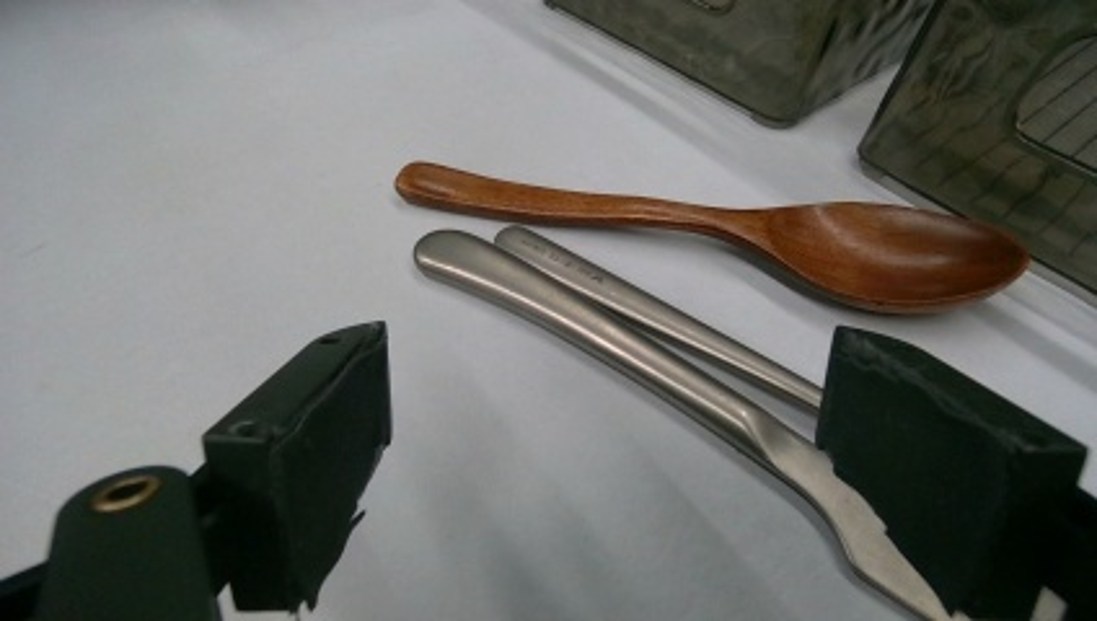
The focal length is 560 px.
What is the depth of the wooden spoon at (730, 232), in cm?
16.1
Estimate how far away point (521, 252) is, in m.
0.170
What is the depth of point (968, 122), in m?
0.163
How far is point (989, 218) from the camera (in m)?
0.171
